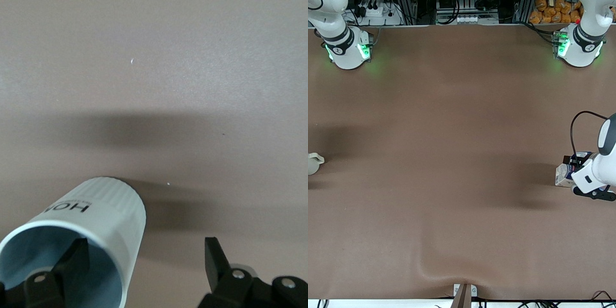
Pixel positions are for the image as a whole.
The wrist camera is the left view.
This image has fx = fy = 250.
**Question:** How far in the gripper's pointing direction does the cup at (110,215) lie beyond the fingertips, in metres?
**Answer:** 0.008 m

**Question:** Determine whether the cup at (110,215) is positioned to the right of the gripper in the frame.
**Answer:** no

